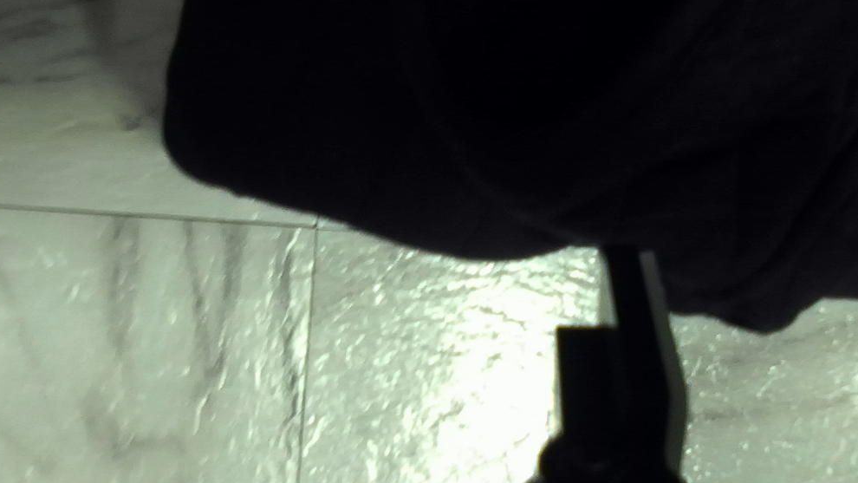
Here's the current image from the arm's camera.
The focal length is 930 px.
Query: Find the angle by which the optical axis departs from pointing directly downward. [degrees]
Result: 20°.
